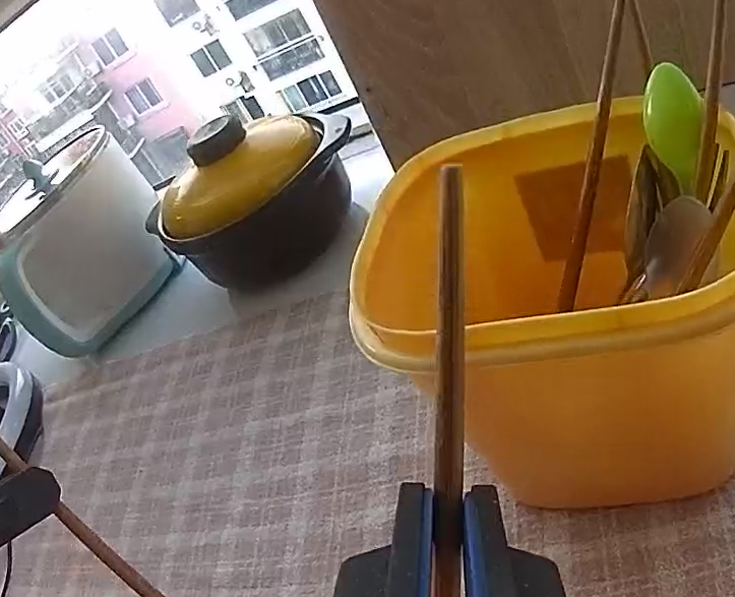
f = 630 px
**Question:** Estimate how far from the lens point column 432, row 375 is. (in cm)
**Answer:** 18.7 centimetres

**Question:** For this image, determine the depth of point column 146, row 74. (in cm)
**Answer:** 64.2 centimetres

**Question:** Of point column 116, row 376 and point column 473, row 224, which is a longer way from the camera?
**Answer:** point column 116, row 376

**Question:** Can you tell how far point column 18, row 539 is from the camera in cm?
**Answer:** 43.8 centimetres

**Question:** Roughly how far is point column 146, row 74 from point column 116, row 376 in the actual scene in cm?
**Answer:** 34.0 centimetres

